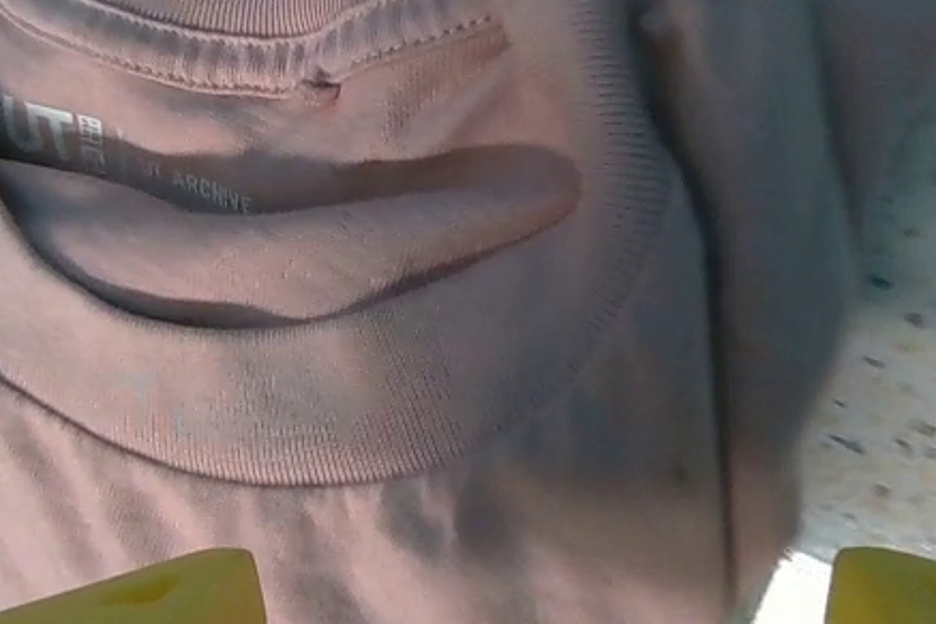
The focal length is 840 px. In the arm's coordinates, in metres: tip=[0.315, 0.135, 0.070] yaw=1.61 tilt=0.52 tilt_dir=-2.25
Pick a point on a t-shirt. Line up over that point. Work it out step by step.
T-shirt: pixel (348, 211)
Where the gripper would land: (601, 522)
Gap right in the image ≈ -0.039 m
Gap up in the image ≈ 0.041 m
Image right, in the arm's axes = (cos(yaw), sin(yaw)) = (cos(1.61), sin(1.61)) = (-0.039, 0.999)
Image up, in the arm's axes = (-sin(yaw), cos(yaw)) = (-0.999, -0.039)
Move = gap right × image right + gap up × image up = -0.039 × (-0.039, 0.999) + 0.041 × (-0.999, -0.039) = (-0.039, -0.041) m
Target = tip + move = (0.315, 0.135) + (-0.039, -0.041) = (0.276, 0.094) m
Distance to move = √((-0.039)² + (-0.041)²) = 0.057 m
Already lined up (within 0.02 m)? 0.057 ≥ 0.02, so no
